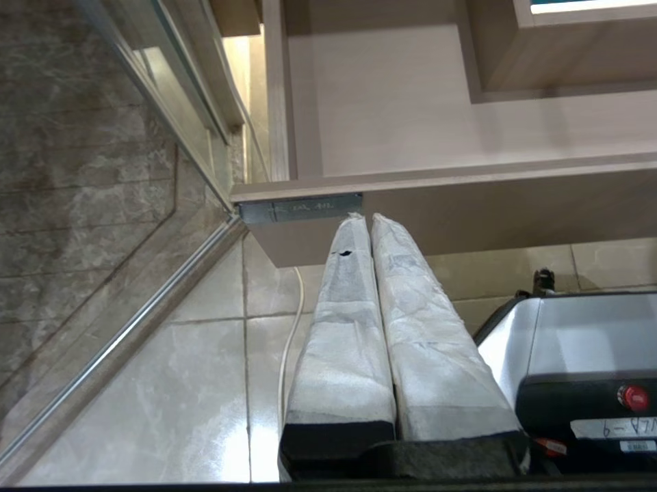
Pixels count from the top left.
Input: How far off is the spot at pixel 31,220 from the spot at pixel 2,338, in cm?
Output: around 18.4 centimeters
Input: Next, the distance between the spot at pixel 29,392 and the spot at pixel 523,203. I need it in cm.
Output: around 68.4 centimeters
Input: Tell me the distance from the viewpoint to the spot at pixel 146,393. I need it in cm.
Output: around 64.0 centimeters
